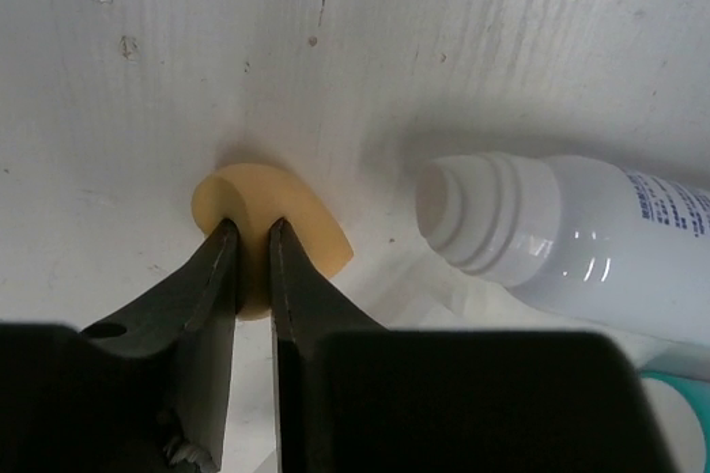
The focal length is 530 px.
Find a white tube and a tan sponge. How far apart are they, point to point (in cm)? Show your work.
White tube: pixel (577, 231), depth ≈ 12.7 cm
Tan sponge: pixel (274, 201), depth ≈ 14.5 cm
Gap in the image plane ≈ 7.3 cm
Depth gap = 14.5 − 12.7 = 1.8 cm
Distance = √(gap in the image plane² + depth gap²) = √(7.3² + 1.8²) = 7.5 cm
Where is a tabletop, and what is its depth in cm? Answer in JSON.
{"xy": [114, 2], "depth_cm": 13.3}
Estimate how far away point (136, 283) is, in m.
0.187
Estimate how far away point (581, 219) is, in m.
0.127
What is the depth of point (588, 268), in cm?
12.8
